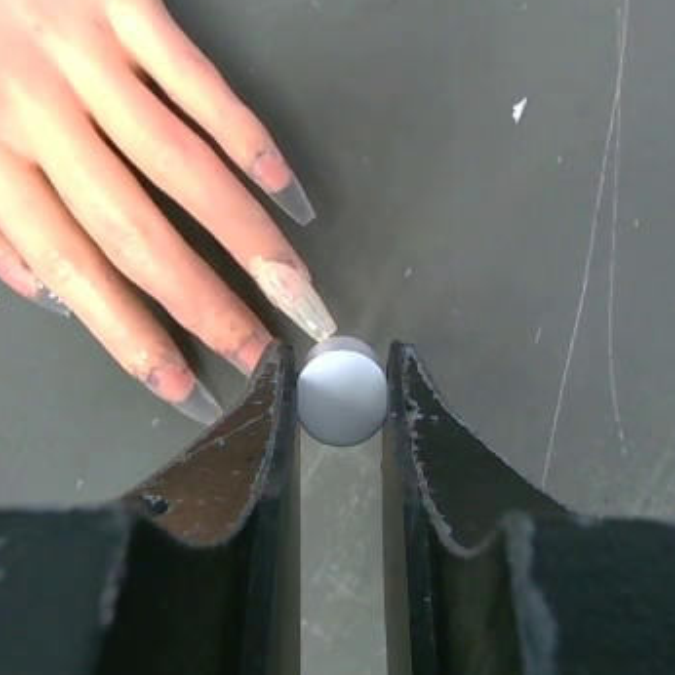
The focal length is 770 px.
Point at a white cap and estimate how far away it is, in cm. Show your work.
Pixel: (342, 387)
Endpoints: (297, 391), (385, 391)
Apparent size = 385 − 297 = 88 px
Physical size ≈ 1.4 cm
Distance from the camera = focal length × physical size / apparent size = 770 × 1.4 / 88 = 12.2 cm
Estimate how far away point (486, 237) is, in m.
0.201
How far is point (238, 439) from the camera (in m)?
0.097
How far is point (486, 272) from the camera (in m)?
0.199
